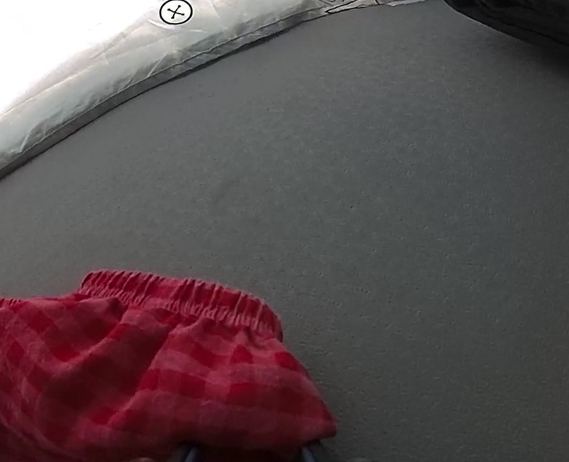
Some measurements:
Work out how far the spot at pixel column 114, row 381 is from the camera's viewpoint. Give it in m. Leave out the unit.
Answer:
0.132
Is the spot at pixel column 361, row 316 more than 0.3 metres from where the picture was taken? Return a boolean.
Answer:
False
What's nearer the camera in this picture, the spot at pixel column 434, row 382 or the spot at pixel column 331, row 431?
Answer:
spot at pixel column 331, row 431
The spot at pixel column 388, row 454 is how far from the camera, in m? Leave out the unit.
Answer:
0.149
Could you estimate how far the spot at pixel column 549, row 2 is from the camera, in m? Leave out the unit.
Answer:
0.245
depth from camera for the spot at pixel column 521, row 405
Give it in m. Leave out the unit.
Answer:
0.148
